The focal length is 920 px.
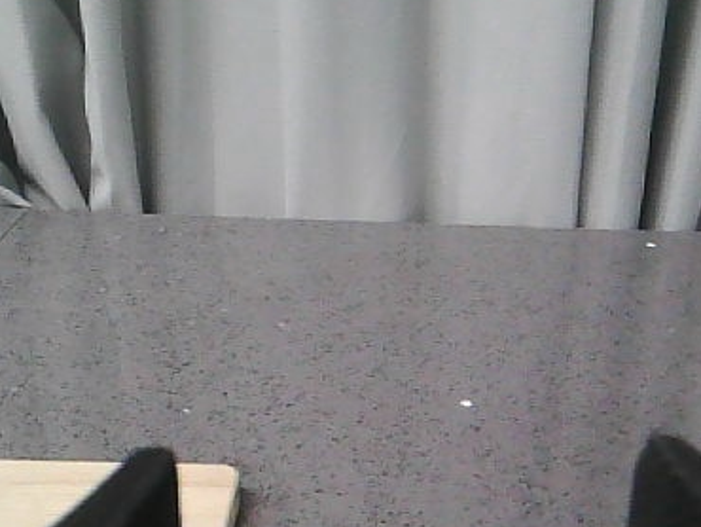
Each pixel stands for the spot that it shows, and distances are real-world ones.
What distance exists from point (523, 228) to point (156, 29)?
0.320m

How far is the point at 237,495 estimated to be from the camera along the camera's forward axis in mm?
434

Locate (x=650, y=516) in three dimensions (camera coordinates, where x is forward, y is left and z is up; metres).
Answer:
(0.106, -0.035, -0.029)

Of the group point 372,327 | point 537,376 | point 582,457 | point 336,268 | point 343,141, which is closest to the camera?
point 582,457

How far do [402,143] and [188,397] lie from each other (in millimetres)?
287

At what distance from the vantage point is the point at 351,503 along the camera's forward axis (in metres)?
0.448

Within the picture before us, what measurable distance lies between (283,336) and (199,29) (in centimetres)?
26.6

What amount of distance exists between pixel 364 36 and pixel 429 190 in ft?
0.449

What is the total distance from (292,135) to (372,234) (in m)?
0.097

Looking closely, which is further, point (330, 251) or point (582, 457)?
point (330, 251)

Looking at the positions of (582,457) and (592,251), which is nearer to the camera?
(582,457)

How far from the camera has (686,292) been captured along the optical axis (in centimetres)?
64.1

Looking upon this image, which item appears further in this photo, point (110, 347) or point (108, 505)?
point (110, 347)

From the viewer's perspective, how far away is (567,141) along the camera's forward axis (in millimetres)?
703

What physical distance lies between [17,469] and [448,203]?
408mm

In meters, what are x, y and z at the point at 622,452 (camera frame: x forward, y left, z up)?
(0.483, -0.144, -0.100)

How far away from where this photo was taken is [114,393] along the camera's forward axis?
0.529m

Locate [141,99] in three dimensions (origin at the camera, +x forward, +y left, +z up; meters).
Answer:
(0.721, 0.159, 0.125)

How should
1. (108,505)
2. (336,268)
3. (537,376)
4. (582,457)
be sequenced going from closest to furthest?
1. (108,505)
2. (582,457)
3. (537,376)
4. (336,268)

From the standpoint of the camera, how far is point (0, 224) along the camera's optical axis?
2.365 ft

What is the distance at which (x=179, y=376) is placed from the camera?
1.787 feet

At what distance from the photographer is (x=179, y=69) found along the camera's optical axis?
725 mm

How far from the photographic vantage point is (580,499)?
450 millimetres
